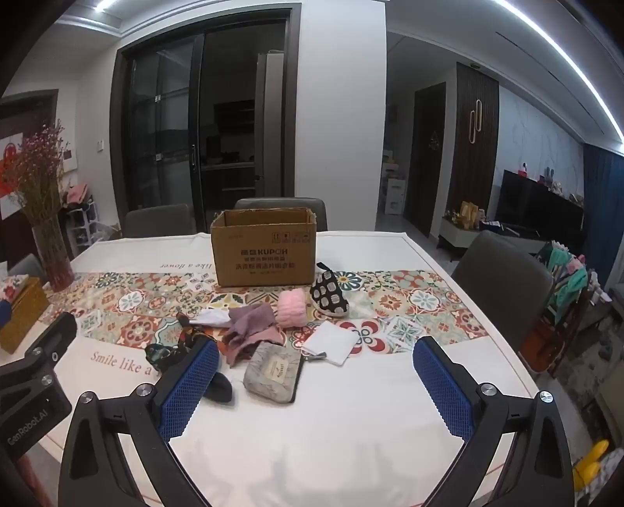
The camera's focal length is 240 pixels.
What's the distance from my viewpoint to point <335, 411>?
about 0.3 metres

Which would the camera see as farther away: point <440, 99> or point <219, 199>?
point <219, 199>

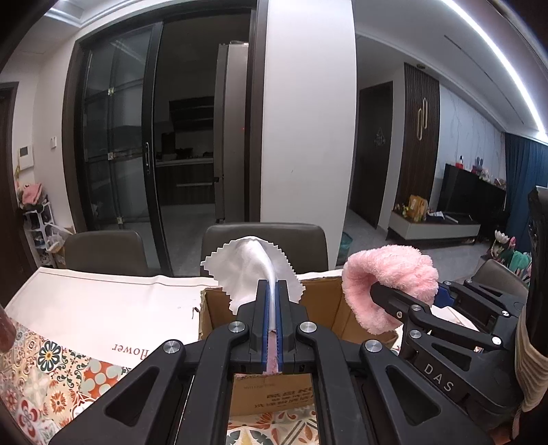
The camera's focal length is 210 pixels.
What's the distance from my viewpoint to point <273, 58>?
about 0.9 metres

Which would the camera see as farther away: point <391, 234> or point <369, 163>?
point <369, 163>

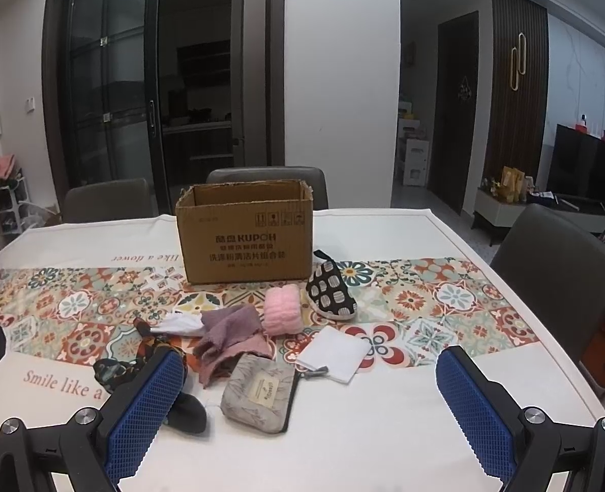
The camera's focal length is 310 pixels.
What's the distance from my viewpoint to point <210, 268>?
about 0.5 metres

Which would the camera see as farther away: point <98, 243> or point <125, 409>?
point <98, 243>

